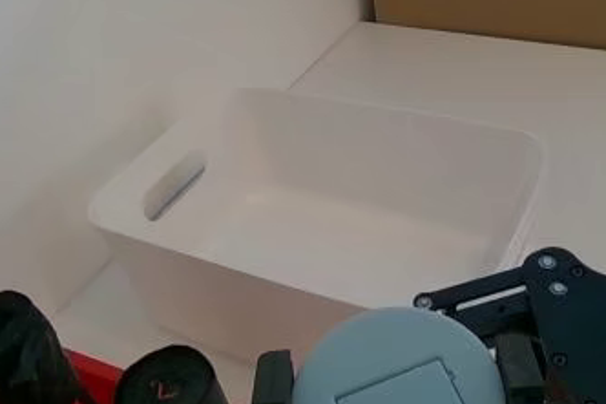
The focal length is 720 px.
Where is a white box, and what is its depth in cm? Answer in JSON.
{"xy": [280, 214], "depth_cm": 65.6}
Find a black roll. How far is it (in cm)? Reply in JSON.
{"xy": [4, 346], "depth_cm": 35.4}
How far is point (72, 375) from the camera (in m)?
0.399
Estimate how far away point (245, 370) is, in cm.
52.0
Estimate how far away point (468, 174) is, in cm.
57.6
